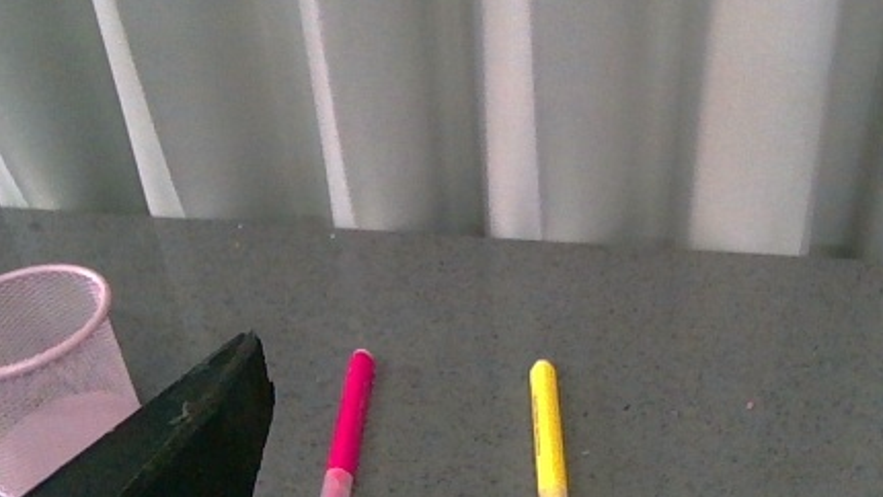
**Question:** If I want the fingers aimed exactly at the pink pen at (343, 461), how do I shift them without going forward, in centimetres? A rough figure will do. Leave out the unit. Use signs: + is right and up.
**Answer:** [-11, -29]

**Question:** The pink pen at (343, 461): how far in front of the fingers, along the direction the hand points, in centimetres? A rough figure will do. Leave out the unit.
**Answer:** 23

